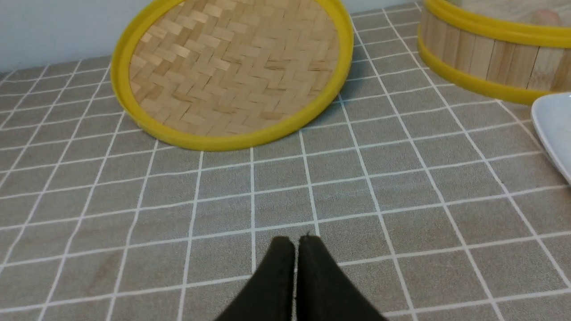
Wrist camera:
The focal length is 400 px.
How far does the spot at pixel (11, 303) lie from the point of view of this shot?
Approximately 278 millimetres.
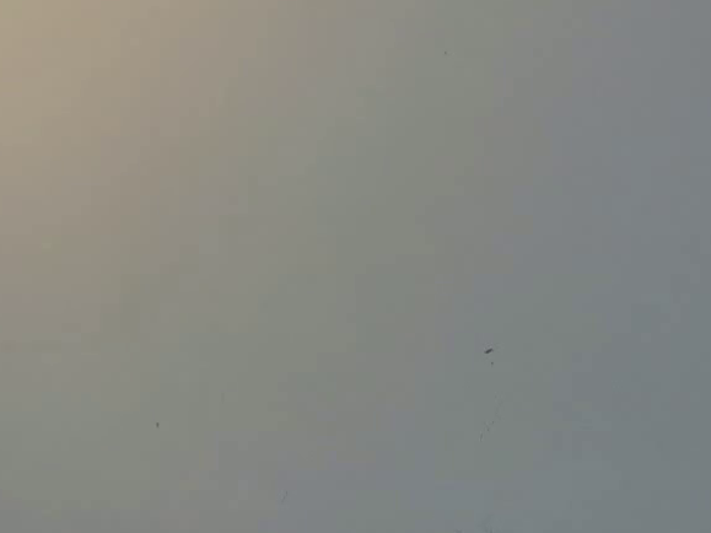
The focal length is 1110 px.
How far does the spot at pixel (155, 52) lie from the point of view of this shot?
Approximately 439 millimetres.
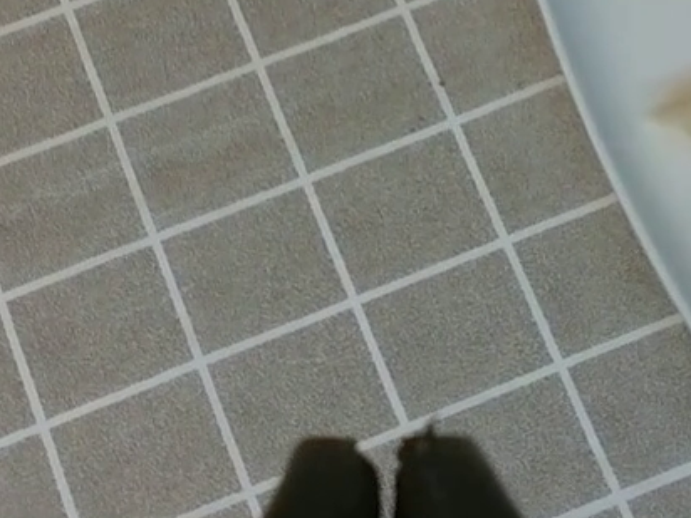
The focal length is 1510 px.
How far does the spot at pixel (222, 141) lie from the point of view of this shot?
Approximately 446 millimetres.
